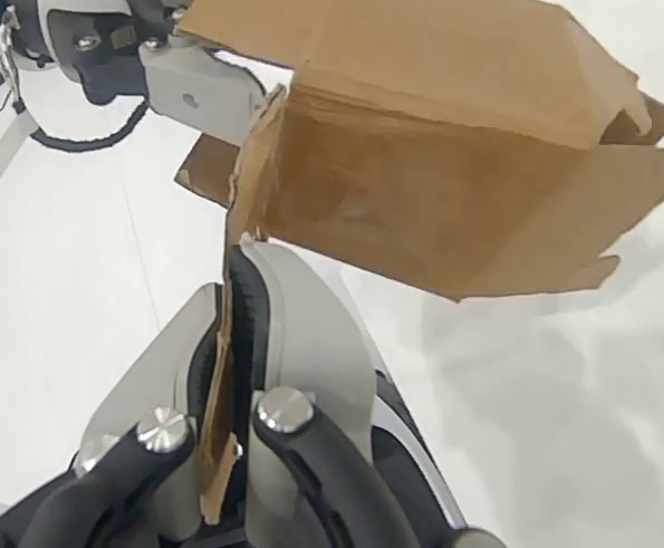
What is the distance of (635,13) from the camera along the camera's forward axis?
1.031ft

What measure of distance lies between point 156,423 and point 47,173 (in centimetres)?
232.8

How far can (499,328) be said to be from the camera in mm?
304

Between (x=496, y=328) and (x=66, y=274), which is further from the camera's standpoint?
(x=66, y=274)

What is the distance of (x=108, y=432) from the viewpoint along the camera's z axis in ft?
0.268

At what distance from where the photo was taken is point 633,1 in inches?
12.47

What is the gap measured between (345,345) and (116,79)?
151 mm

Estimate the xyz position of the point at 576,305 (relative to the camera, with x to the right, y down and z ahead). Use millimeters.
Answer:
(118, 15, 290)

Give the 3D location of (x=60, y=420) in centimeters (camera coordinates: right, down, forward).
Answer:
(-85.1, 47.7, 160.8)

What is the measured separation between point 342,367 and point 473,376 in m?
0.218

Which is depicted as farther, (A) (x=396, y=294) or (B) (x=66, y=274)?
(B) (x=66, y=274)

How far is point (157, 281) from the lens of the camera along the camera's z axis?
5.121ft

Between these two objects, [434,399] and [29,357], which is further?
[29,357]

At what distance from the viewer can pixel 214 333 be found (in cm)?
10.4

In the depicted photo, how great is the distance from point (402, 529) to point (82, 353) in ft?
5.819

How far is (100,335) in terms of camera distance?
1.622 meters

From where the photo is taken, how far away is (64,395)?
162.9 centimetres
